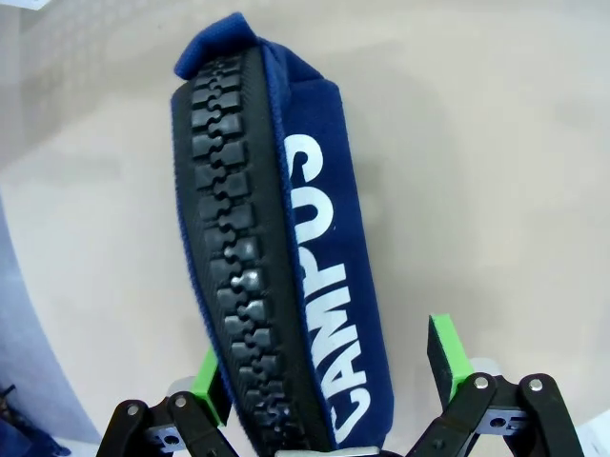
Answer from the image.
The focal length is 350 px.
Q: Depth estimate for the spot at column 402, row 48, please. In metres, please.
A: 0.153 metres
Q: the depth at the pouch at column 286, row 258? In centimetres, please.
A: 8.7 centimetres
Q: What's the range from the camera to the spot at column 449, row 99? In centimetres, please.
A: 15.7 centimetres
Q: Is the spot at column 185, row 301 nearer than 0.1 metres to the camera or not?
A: no
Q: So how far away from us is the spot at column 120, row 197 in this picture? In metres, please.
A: 0.180 metres
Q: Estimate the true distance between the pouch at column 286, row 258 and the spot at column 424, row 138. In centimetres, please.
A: 11.3 centimetres
